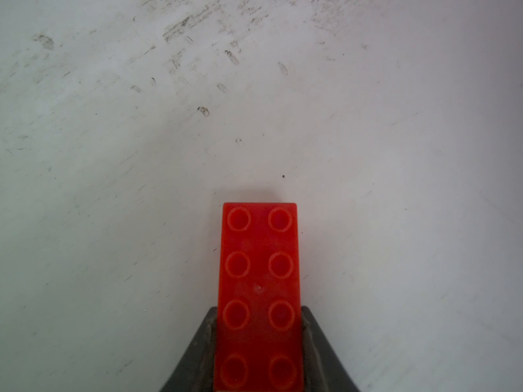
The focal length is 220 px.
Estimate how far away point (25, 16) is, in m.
0.165
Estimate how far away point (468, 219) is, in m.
0.103
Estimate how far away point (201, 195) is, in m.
0.117
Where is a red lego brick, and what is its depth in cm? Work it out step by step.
Location: (258, 361)
Edges: (218, 297), (299, 297)
Span in the image = 299 - 218 = 81 px
True span ≈ 3.1 cm
Depth = focal length × true span / span in the image = 220 × 3.1 / 81 = 8.4 cm
